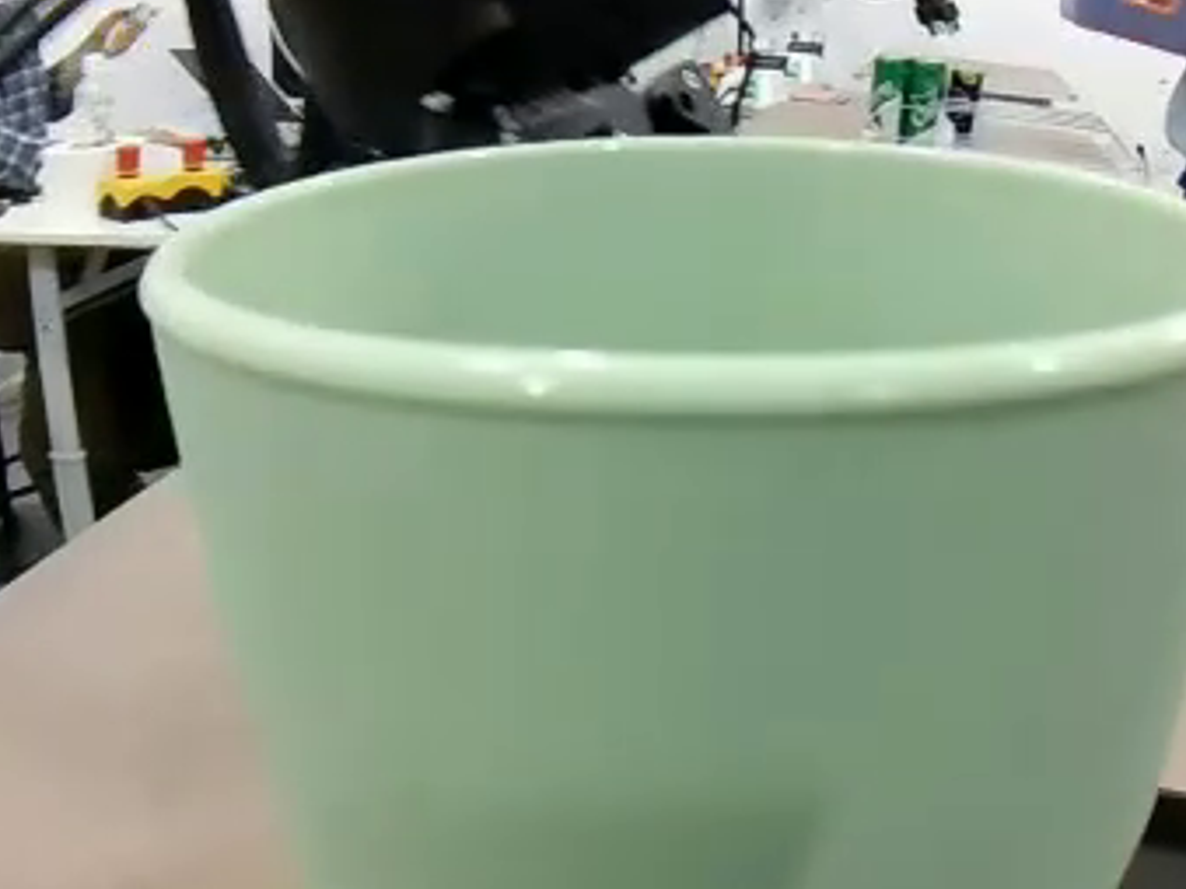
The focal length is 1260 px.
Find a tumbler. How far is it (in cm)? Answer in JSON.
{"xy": [729, 708], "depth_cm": 6.2}
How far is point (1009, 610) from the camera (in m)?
0.06
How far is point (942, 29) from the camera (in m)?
3.29
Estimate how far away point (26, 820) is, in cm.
35.8
